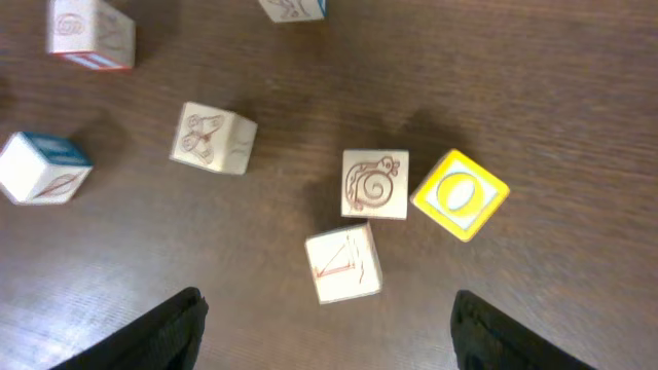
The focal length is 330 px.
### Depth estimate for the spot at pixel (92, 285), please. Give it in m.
roughly 0.219m

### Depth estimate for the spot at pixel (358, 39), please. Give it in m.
roughly 0.189m

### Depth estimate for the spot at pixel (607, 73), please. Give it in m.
roughly 0.166m

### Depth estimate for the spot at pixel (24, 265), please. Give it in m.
roughly 0.229m

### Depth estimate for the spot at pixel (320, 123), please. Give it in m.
roughly 0.192m

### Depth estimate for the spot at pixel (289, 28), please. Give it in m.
roughly 0.197m

